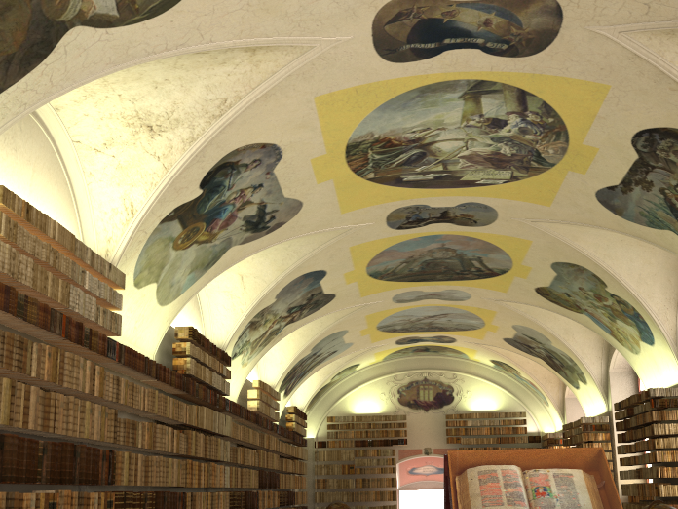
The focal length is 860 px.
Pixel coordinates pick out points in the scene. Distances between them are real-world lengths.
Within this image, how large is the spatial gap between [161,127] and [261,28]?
7.89ft

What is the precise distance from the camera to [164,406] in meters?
14.4

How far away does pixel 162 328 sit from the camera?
626 inches

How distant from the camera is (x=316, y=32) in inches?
430

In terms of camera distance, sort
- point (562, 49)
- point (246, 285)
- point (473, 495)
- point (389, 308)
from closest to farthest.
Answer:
point (473, 495), point (562, 49), point (246, 285), point (389, 308)

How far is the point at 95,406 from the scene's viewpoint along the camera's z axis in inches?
444

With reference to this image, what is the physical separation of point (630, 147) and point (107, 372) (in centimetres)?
873

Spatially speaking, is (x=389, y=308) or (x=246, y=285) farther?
(x=389, y=308)

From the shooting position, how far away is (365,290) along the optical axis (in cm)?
2444

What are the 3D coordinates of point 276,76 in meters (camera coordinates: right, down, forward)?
(-0.83, -2.35, 11.64)

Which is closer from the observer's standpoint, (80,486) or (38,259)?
(38,259)

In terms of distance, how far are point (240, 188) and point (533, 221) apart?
7149 millimetres

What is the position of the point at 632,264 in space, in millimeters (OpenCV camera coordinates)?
(6590, 229, 19179)

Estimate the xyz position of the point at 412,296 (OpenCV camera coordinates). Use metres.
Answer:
(2.26, 1.30, 26.42)

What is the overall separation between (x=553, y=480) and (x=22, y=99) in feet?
20.8

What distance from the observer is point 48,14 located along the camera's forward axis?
27.5 feet

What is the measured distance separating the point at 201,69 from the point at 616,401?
20096 millimetres

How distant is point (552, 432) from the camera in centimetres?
3638

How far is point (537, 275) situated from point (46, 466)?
1520 cm

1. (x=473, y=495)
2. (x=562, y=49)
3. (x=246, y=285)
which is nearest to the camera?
(x=473, y=495)

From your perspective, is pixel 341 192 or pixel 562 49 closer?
pixel 562 49

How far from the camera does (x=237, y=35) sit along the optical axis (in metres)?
10.4

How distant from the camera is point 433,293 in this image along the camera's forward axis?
26.2m
